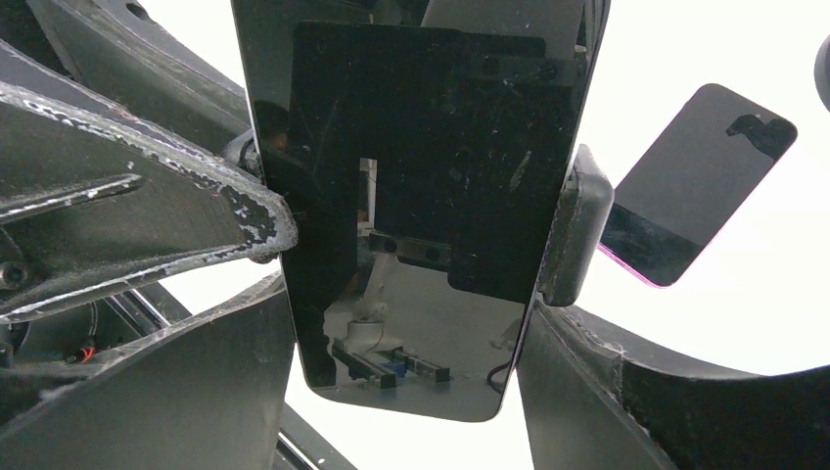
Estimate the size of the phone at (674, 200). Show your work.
Real size ≈ 14.8 cm
Edges: (622, 264), (755, 103)
Apparent size = √((755 − 622)² + (264 − 103)²) = 209 px
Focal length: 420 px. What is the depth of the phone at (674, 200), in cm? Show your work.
Depth = focal length × real size / apparent size = 420 × 14.8 / 209 = 29.7 cm
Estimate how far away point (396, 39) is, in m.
0.082
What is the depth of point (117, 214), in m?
0.098
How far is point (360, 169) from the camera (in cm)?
9.7
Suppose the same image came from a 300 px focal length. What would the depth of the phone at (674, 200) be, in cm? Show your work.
Depth = focal length × real size / apparent size = 300 × 14.8 / 209 = 21.2 cm
